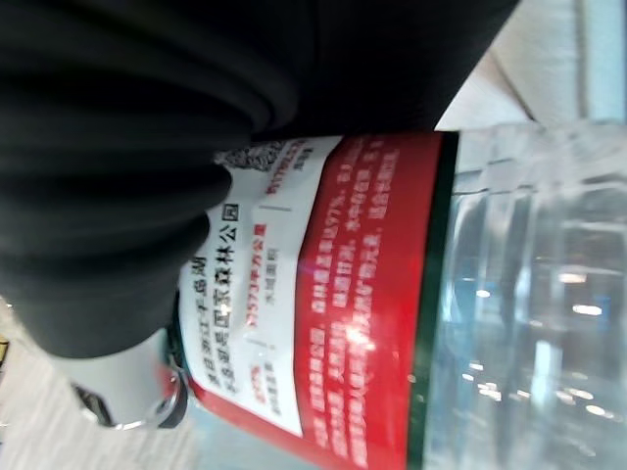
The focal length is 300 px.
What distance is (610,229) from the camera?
5.2cm

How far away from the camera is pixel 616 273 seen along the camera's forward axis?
0.050 metres

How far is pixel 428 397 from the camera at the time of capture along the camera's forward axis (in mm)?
61

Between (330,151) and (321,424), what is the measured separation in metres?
0.067

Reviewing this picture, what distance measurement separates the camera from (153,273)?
0.061 meters

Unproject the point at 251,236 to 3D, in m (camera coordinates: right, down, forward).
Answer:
(-0.013, -0.003, 0.072)

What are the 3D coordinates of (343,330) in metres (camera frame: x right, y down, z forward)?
(0.008, 0.018, 0.065)

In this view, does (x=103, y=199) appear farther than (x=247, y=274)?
No

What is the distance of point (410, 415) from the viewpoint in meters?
0.062

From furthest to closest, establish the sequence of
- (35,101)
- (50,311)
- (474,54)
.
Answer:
(474,54)
(50,311)
(35,101)

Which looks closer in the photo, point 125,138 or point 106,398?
point 125,138

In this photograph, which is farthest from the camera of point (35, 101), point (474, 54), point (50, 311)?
point (474, 54)

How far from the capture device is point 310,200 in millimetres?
70

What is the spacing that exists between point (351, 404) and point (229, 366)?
3.1 cm

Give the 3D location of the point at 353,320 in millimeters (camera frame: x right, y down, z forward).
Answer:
(10, 16, 64)

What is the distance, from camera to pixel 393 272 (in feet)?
0.202

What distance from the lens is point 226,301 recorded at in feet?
0.239

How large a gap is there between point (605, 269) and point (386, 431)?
0.052 metres

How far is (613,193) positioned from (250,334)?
3.09 inches

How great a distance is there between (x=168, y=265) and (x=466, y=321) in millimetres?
62

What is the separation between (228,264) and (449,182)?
0.054 m

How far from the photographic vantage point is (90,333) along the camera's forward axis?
64mm
